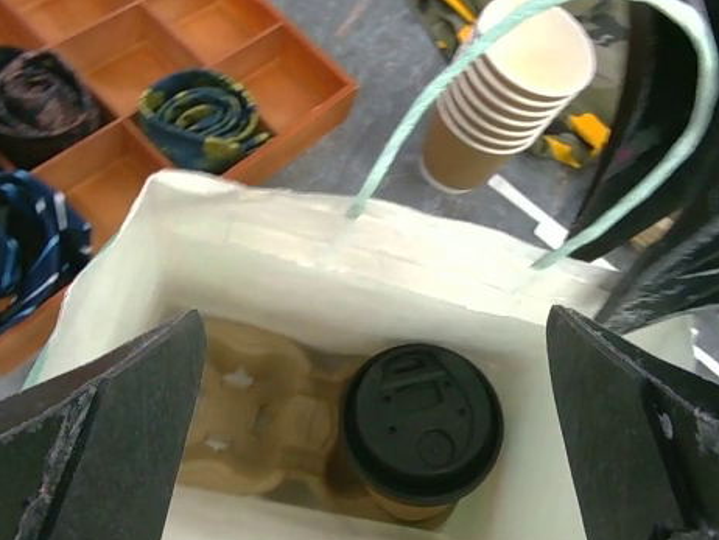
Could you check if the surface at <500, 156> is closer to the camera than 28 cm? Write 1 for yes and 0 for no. 0
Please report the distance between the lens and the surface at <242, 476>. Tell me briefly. I'd say 39.3 cm.
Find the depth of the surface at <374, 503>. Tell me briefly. Its depth is about 39.1 cm.
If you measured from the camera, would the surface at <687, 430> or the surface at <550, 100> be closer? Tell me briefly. The surface at <687, 430> is nearer the lens.
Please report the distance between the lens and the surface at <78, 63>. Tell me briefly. Approximately 49.4 cm.
